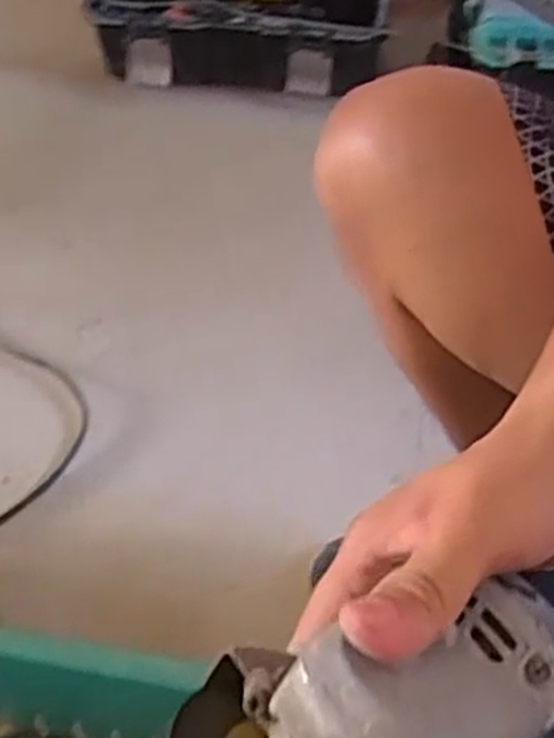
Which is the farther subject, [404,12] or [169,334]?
[404,12]

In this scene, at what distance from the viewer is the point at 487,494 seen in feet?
0.985

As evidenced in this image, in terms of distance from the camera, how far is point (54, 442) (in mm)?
977

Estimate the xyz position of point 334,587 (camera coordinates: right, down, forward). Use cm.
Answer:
(2.3, 8.4, 34.6)

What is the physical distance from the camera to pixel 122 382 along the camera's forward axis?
3.393 ft

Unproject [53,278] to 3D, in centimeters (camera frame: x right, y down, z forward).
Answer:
(-27.5, -11.3, 109.1)

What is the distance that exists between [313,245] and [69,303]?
1.043 feet

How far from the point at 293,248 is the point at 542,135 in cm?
70.5

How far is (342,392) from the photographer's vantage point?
1.038m

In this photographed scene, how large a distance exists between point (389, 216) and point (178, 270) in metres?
0.675

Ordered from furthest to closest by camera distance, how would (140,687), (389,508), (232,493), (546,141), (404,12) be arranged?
(404,12) > (232,493) > (140,687) > (546,141) > (389,508)

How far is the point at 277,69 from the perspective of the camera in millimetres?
1317

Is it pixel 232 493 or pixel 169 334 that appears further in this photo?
pixel 169 334

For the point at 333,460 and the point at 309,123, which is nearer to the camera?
the point at 333,460

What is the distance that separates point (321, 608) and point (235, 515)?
23.42 inches

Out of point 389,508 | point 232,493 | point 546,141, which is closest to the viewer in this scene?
point 389,508

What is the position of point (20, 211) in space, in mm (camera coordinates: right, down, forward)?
(-339, -209, 1163)

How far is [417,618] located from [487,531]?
0.129 feet

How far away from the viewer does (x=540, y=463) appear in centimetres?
31.1

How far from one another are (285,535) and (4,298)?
462mm

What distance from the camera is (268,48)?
128.1 centimetres

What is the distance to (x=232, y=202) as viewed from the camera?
46.13 inches

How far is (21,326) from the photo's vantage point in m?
1.061
